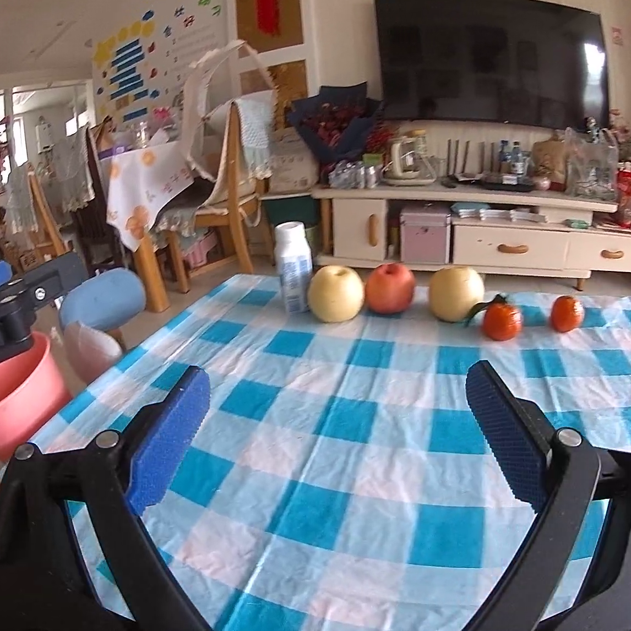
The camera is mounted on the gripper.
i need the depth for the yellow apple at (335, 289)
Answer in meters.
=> approximately 0.463 meters
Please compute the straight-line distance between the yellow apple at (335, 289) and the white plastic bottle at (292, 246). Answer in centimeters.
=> approximately 8.8 centimeters
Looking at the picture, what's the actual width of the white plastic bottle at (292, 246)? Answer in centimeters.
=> approximately 5.1 centimeters
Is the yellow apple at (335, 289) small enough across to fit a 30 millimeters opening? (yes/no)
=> no
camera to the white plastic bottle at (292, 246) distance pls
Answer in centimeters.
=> approximately 48.2 centimeters
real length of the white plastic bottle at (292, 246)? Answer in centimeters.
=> approximately 13.9 centimeters
